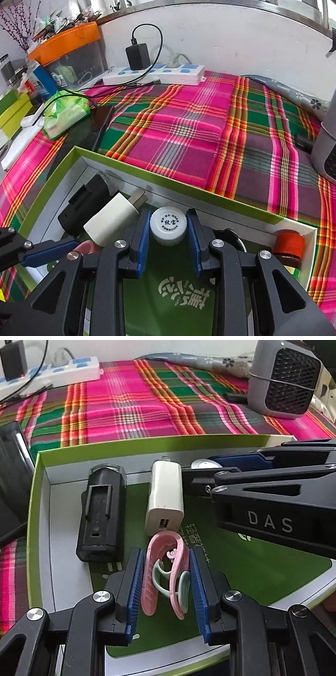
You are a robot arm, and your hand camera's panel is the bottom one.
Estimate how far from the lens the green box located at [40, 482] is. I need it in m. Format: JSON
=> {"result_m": 0.130}
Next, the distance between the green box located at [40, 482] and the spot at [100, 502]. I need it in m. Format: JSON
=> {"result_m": 0.045}
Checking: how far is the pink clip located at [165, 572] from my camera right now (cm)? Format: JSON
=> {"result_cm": 11.6}
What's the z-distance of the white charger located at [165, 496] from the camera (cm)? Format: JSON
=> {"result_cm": 12.7}
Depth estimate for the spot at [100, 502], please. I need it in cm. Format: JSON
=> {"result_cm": 13.1}
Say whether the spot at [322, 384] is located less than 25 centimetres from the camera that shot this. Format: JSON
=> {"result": false}
